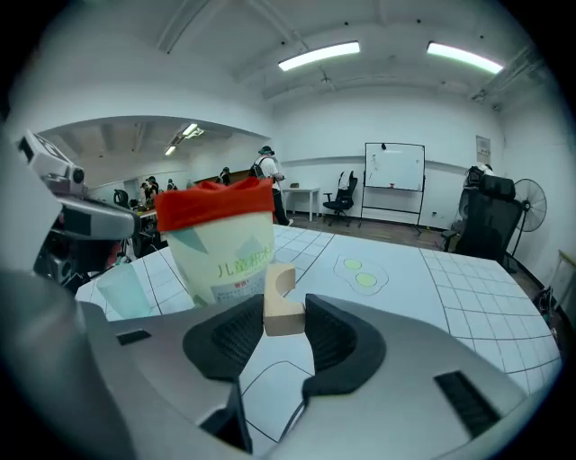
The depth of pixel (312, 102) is 2.511 m.
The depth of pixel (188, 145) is 4.905 m.
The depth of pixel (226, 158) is 4.440 m.
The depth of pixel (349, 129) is 2.373 m.
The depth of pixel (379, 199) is 2.499 m.
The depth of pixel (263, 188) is 0.171 m.
